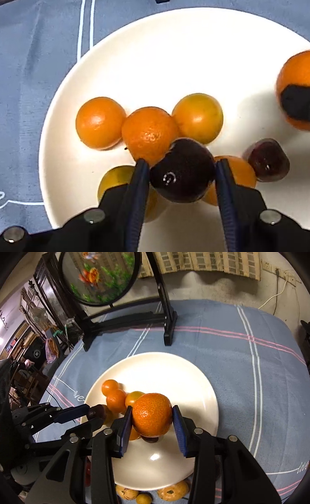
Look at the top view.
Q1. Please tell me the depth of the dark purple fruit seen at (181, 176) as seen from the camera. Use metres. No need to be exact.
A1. 0.12 m.

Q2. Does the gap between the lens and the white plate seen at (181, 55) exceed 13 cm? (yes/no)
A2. Yes.

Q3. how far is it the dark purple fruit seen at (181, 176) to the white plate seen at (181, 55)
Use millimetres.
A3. 147 mm.

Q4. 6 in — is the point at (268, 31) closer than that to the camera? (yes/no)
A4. No.

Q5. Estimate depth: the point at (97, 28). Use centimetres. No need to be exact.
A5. 28 cm.

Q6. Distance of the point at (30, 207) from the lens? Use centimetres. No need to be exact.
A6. 20 cm.

